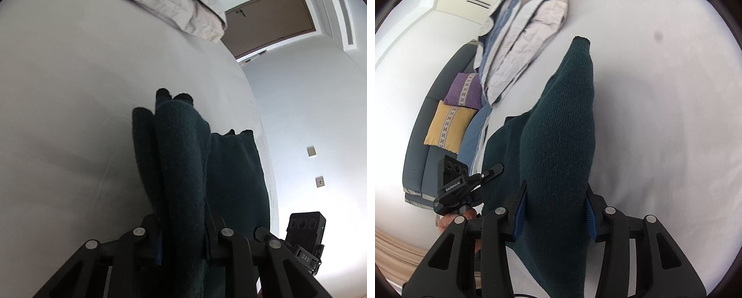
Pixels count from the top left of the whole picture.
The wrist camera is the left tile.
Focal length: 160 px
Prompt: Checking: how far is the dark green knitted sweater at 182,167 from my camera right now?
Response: Roughly 8.6 centimeters.

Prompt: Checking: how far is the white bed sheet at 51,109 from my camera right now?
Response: Roughly 11.5 centimeters.

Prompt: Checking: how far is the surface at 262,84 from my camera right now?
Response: Roughly 209.2 centimeters.

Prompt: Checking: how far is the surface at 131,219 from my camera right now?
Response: Roughly 15.4 centimeters.

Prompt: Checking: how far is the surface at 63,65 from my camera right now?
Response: Roughly 13.1 centimeters.

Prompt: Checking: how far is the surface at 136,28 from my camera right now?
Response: Roughly 26.4 centimeters.

